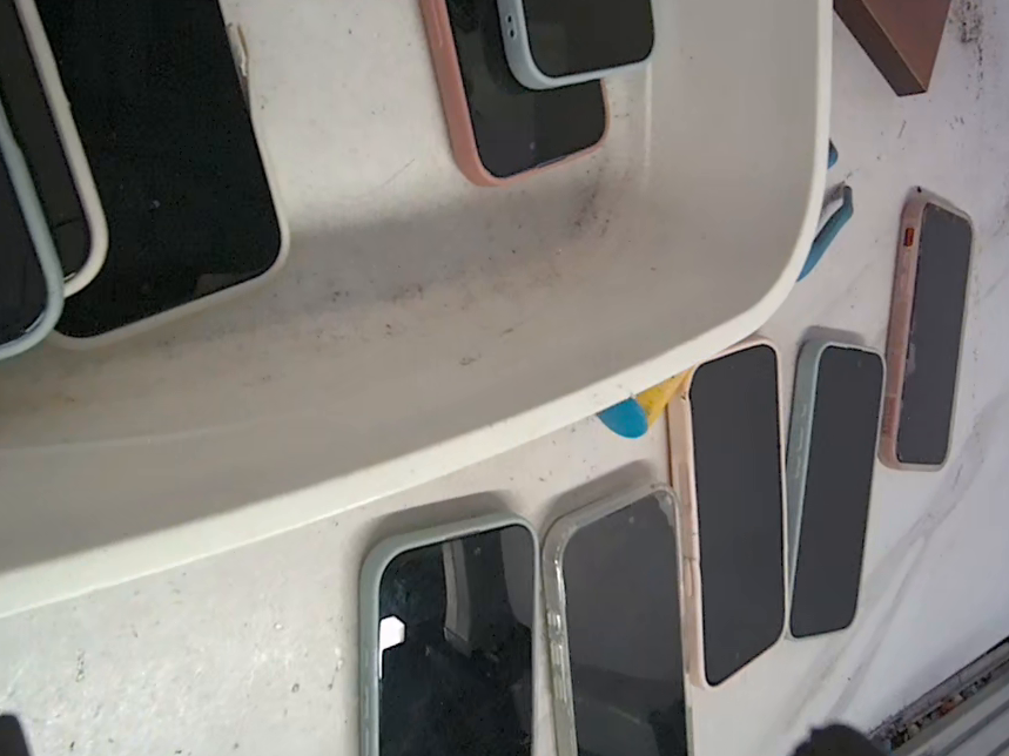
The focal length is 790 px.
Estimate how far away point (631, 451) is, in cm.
35.6
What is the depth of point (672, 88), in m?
0.322
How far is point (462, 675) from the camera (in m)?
0.292
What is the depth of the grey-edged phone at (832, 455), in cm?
40.7
